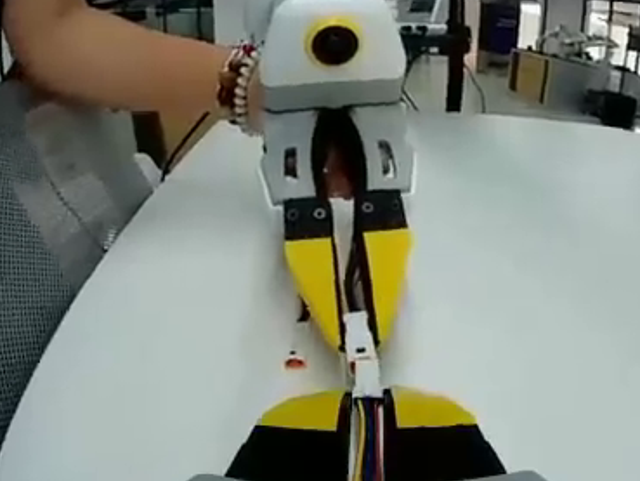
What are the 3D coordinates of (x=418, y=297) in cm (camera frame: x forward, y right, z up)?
(21.3, 5.9, -3.5)

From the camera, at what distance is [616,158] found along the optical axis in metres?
0.42

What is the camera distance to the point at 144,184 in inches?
14.26

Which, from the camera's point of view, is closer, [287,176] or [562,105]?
[287,176]

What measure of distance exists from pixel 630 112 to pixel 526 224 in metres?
4.90

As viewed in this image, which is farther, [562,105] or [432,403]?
[562,105]

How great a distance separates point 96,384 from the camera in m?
0.16

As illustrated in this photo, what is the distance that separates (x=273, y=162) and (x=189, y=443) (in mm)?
143

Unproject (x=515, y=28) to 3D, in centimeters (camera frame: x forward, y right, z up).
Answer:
(450.1, 302.5, 337.6)

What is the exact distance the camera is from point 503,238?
259mm

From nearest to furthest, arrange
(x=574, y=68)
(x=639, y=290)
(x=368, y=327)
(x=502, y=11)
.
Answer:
(x=368, y=327)
(x=639, y=290)
(x=574, y=68)
(x=502, y=11)

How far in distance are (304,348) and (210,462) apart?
0.08m

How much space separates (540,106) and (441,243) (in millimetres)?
5030

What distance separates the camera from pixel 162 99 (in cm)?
27.9

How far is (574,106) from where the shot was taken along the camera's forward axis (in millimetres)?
3933

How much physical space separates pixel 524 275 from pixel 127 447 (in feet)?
0.84

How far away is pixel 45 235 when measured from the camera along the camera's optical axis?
9.76 inches

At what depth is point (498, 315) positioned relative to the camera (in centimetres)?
19.4

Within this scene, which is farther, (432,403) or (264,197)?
(264,197)

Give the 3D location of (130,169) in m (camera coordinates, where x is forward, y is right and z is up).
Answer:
(0.351, -0.203, 0.074)

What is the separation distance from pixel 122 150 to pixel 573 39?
588.0 centimetres

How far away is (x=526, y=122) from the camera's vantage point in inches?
22.10

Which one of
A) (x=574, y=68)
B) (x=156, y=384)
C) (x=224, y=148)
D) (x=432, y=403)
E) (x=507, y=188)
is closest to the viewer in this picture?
(x=432, y=403)
